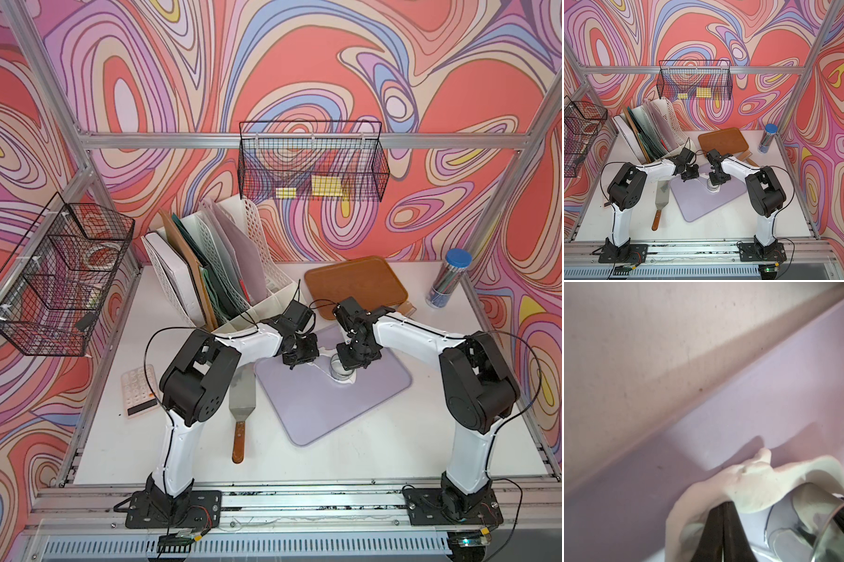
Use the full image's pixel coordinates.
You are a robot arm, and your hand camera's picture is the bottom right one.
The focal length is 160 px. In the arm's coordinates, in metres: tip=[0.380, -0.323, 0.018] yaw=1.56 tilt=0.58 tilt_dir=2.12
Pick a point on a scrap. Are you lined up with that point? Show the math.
Scrap: at (751, 485)
Spot straight below the gripper: (718, 505)
Error right in the picture ~ 0.019 m
Error up in the picture ~ 0.010 m
Picture right, in the arm's axes = (cos(yaw), sin(yaw)) = (cos(1.56), sin(1.56)) = (0.011, 1.000)
Picture up, in the arm's axes = (-sin(yaw), cos(yaw)) = (-1.000, 0.011)
Move = error right * picture right + error up * picture up = 0.019 * (0.011, 1.000) + 0.010 * (-1.000, 0.011) = (-0.010, 0.019) m
New position = tip + move = (0.380, -0.323) + (-0.010, 0.019) = (0.370, -0.304) m
Distance to move = sqrt((-0.010)**2 + 0.019**2) = 0.021 m
Lined up (within 0.02 m)? 0.021 >= 0.02, so no
